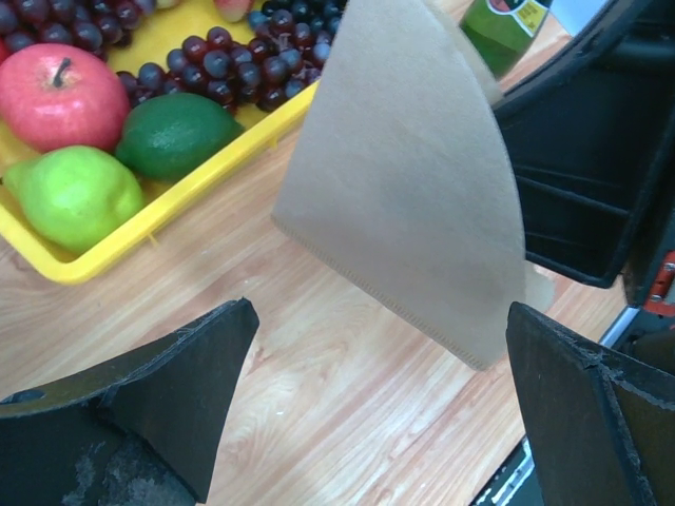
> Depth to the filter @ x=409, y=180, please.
Approximately 5.8 in.
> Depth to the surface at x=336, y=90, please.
Approximately 5.7 in.
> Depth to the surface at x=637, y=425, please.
Approximately 2.8 in.
